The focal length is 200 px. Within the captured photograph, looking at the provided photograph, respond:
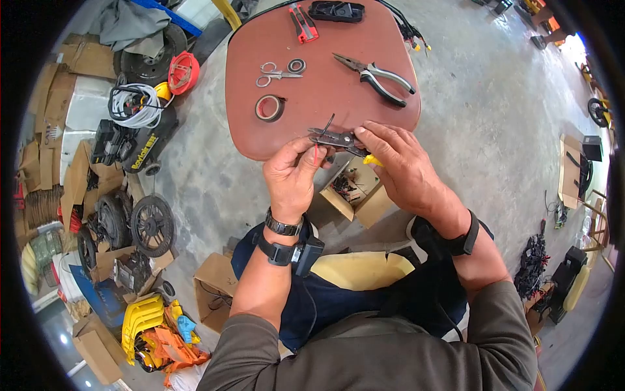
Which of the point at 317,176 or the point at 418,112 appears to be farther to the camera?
the point at 317,176

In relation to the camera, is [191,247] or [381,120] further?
[191,247]

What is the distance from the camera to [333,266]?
571 millimetres

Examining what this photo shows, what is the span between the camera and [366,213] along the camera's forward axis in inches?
27.05

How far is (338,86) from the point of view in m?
0.312

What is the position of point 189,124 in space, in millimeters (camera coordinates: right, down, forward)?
(-700, -405, 879)

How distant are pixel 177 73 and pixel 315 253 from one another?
118.2 cm

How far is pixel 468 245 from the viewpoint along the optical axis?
221mm

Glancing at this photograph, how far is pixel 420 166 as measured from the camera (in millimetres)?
224

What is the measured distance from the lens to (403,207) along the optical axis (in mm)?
256

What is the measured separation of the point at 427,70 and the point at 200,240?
1436 mm

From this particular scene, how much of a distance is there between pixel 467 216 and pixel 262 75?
1.428 ft

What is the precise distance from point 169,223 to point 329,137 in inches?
46.27

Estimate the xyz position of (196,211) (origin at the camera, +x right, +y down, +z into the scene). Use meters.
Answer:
(-0.662, 0.068, 0.950)

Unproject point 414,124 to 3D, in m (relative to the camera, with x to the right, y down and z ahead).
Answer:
(0.171, -0.131, 0.307)

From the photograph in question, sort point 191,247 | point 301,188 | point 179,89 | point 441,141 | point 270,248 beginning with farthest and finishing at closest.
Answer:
point 191,247 → point 179,89 → point 441,141 → point 270,248 → point 301,188

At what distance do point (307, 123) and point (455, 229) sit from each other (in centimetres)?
29.0

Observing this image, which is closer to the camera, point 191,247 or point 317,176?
point 317,176

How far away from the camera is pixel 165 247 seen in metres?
0.931

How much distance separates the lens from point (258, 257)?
12.13 inches

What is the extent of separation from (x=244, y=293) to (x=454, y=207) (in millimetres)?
354

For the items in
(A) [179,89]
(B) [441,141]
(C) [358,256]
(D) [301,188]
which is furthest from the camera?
(A) [179,89]

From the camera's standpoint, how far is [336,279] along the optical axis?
21.30 inches
